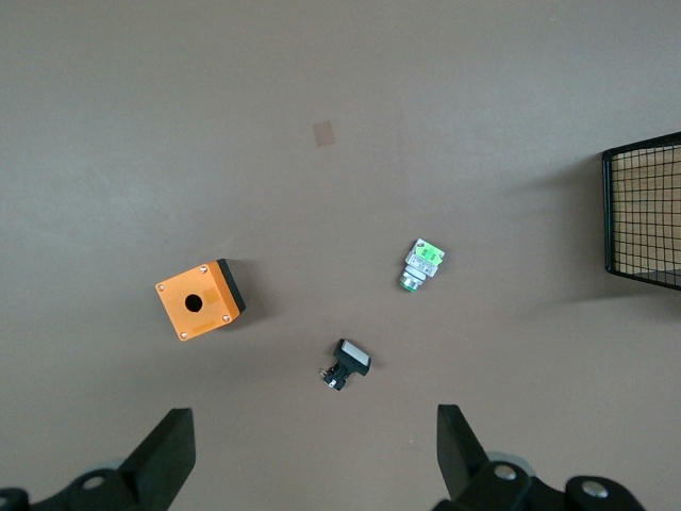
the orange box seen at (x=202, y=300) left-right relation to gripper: left
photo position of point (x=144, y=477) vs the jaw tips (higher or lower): lower
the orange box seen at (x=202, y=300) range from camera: 0.491 meters
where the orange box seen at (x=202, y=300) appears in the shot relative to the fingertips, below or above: above
